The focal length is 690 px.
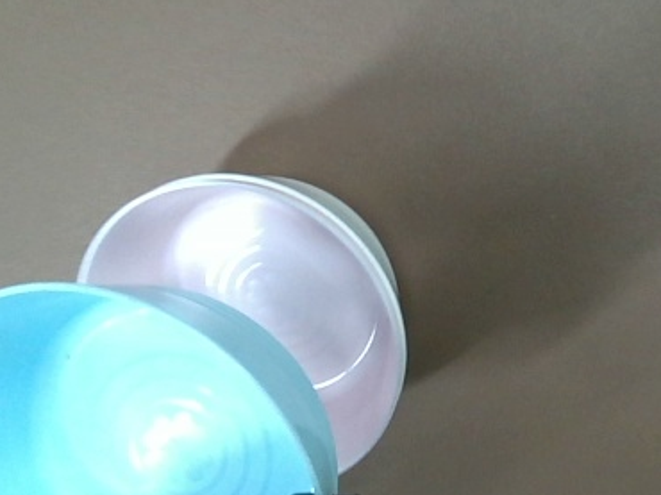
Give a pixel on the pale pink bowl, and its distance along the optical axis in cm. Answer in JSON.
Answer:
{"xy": [252, 281], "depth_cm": 26.7}

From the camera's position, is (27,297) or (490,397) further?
(490,397)

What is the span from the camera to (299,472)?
19.2 centimetres

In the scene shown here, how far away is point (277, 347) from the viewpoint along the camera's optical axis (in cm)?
17.3

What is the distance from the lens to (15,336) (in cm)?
18.2

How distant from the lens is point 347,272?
0.846 feet

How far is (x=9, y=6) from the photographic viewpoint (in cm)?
28.7

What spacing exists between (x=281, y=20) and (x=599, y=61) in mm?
114

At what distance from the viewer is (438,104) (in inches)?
9.87

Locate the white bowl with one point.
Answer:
(384, 281)

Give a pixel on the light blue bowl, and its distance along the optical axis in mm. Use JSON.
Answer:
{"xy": [84, 456], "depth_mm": 203}

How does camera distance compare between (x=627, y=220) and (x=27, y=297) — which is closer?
(x=27, y=297)

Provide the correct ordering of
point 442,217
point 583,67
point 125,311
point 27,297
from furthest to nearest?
point 442,217, point 583,67, point 125,311, point 27,297

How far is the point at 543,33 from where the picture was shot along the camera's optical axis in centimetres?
23.4

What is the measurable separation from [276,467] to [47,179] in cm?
17.4

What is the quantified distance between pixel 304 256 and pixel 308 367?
4.5 centimetres

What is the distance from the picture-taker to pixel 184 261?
26.6 centimetres

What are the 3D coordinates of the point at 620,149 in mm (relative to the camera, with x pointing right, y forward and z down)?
(102, 237, -34)

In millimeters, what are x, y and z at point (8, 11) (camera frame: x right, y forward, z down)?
(-128, 287, -94)
